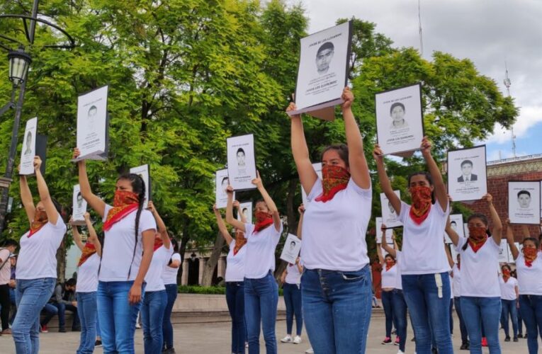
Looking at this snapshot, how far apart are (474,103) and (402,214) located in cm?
2576

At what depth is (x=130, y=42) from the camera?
20.4m

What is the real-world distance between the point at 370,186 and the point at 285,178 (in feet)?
75.0

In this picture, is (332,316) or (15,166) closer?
(332,316)

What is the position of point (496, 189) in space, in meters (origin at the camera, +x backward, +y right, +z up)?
(-46.47, 17.17, -0.95)

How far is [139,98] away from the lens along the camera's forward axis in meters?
20.4

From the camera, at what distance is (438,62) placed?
102 ft

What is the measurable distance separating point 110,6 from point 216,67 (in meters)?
4.06

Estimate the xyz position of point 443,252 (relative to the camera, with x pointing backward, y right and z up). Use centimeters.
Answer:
(-612, 174, -76)

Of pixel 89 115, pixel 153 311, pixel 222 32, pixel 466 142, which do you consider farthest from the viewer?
pixel 466 142

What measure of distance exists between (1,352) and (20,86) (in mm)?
5305

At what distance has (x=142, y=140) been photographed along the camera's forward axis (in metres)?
20.2

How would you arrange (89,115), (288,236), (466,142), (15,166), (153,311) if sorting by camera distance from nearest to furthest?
(89,115), (153,311), (288,236), (15,166), (466,142)

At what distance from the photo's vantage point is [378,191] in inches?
1051

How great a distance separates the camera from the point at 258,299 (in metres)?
7.45

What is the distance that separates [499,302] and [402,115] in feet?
8.09

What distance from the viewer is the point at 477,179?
8.23m

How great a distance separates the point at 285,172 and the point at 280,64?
4.61 metres

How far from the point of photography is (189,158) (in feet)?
68.8

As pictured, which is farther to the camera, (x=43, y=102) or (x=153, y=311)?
(x=43, y=102)

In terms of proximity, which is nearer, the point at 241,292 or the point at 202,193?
the point at 241,292

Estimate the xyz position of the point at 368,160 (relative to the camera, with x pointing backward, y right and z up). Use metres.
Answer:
(-24.41, 3.89, 0.67)

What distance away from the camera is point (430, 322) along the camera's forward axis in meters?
6.04
